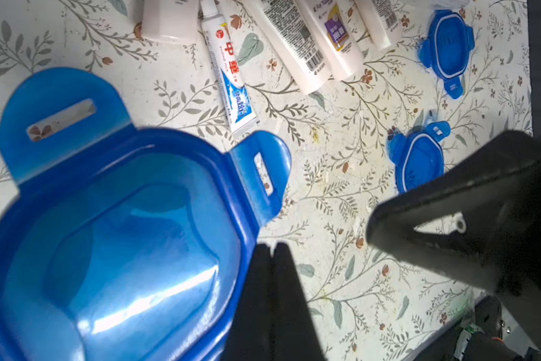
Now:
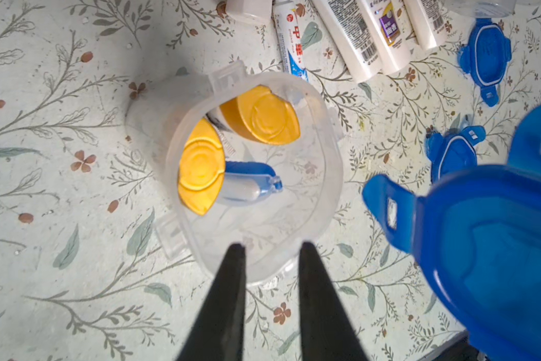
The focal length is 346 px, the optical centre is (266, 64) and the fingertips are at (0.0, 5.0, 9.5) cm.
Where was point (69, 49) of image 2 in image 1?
out of view
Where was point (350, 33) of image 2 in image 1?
[292, 42]
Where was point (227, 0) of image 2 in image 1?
[143, 22]
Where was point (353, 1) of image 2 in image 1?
[292, 8]
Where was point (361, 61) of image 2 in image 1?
[307, 71]
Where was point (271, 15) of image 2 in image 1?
[199, 31]
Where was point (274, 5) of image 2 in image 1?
[201, 21]
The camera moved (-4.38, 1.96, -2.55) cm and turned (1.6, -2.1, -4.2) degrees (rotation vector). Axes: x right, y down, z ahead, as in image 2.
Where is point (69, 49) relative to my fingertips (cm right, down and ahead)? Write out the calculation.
In image 1: out of view, so can't triangulate
Depth by eye ≈ 22.3 cm
Right of the camera = (x - centre x) * depth / focal length = (69 - 266) * 22.3 / 346 = -12.7 cm
Down from the camera = (y - centre y) * depth / focal length = (49 - 64) * 22.3 / 346 = -1.0 cm
Offset = (right, down, depth) - fingertips = (-12.7, -1.0, 22.3) - (0.0, 5.0, 9.5) = (-12.7, -6.0, 12.8) cm
Would the fingertips close on that exact spot? no
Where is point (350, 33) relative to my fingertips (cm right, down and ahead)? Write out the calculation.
In image 1: (292, 42)
Lens distortion: small
With the camera's turn undone = (292, 42) rotated by (-1.6, 2.1, 4.2) degrees = (306, 54)
Disparity in x = 306 - 350 = -44 px
Pixels from centre = 306 - 266 = 40 px
Depth = (focal length * move right - pixels from centre * move ahead) / disparity = (346 * (-4.38) - 40 * (-2.55)) / (-44) = (-1515.48 - (-102)) / (-44) = -1413.48 / (-44) = 32.1 cm
Right of the camera ≈ 7.8 cm
Down from the camera ≈ -2.7 cm
Offset = (right, down, depth) - fingertips = (7.8, -2.7, 32.1) - (0.0, 5.0, 9.5) = (7.8, -7.7, 22.6) cm
Would the fingertips close on that exact spot? no
